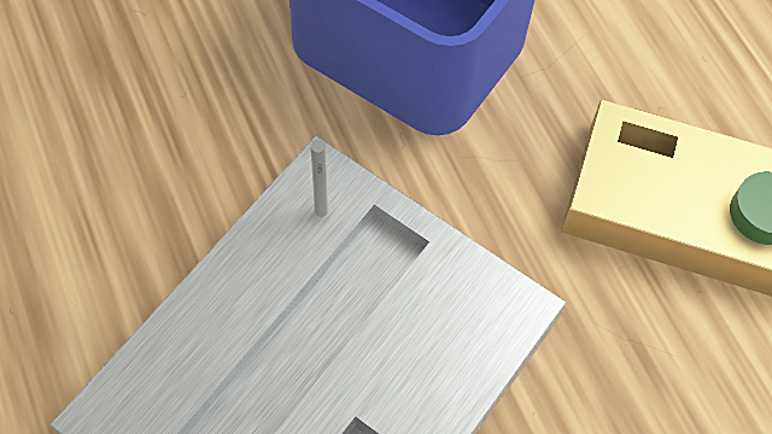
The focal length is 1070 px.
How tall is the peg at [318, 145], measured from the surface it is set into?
~5.3cm
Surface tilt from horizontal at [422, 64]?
~90 deg
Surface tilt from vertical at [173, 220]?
~90 deg
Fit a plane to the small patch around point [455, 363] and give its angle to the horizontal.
~0 deg
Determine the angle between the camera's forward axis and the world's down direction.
~27 deg
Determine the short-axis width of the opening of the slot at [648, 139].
~1.2cm
